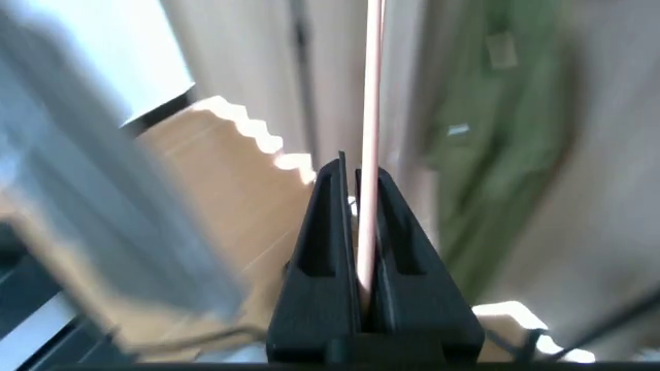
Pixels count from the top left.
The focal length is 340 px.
1. What's the camera's distance to the point at <54, 322>?
about 40.4 centimeters
2. What distance is there between the point at <349, 135> and the point at <53, 303>?
about 86.2 centimeters
3. Is the point at <56, 333> less than 20 centimeters away from where the picture was taken? Yes or no?
no
4. What is the true 3D distance from the point at <54, 322> to the point at <56, 333>?
about 1.6 centimeters
5. How far off is the point at <53, 303> from whoever took this picture?
about 41.9 centimeters
6. Tell me if the point at <57, 289> is nearer to the camera than 62 centimeters. Yes or no?
yes
